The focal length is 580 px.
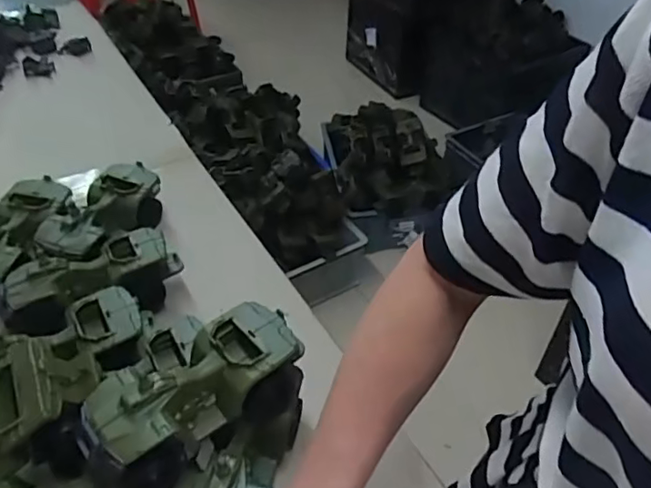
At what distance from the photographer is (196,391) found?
1.579 feet

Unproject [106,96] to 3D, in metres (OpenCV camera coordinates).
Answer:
(-0.416, -0.279, 1.108)

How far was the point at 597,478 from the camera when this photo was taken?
269 millimetres

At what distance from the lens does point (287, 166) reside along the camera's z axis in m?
1.540

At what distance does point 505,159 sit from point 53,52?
3.454 ft

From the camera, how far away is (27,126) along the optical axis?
1072mm

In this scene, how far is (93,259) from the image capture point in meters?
0.666

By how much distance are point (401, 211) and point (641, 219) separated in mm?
1391

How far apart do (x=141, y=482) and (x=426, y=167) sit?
1.399 meters

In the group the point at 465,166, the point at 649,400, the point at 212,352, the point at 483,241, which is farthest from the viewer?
the point at 465,166

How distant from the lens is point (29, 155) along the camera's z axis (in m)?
1.064

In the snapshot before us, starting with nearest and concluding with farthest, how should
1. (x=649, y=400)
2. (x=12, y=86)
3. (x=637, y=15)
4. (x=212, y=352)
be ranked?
(x=649, y=400)
(x=637, y=15)
(x=212, y=352)
(x=12, y=86)

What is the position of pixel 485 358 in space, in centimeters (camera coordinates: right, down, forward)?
(21.3, 15.1, 77.3)

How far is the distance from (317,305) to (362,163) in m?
0.405

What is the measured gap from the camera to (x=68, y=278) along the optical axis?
2.072 feet

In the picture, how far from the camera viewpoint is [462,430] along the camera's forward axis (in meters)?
0.789

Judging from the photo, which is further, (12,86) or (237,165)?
(237,165)

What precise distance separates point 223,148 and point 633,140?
144.4 cm

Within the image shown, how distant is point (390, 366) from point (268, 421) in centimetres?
16.4

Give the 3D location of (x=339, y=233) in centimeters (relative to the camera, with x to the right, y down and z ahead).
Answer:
(3.7, -2.8, 153.9)

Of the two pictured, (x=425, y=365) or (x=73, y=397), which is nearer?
(x=425, y=365)

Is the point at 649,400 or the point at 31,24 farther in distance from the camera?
the point at 31,24

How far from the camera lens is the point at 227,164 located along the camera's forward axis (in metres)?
1.516
